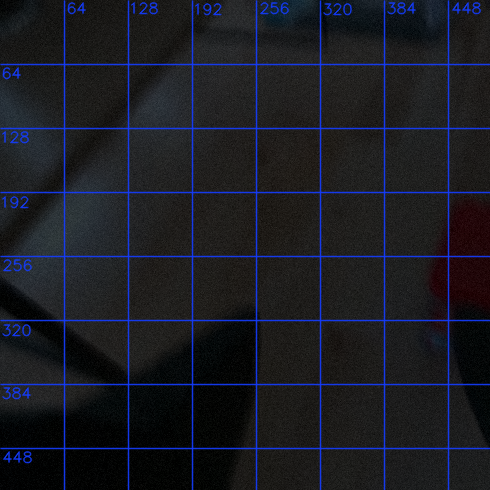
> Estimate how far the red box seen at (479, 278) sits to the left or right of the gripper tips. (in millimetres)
right by 73 millimetres
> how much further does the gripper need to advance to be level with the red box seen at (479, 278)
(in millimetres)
approx. 103 millimetres
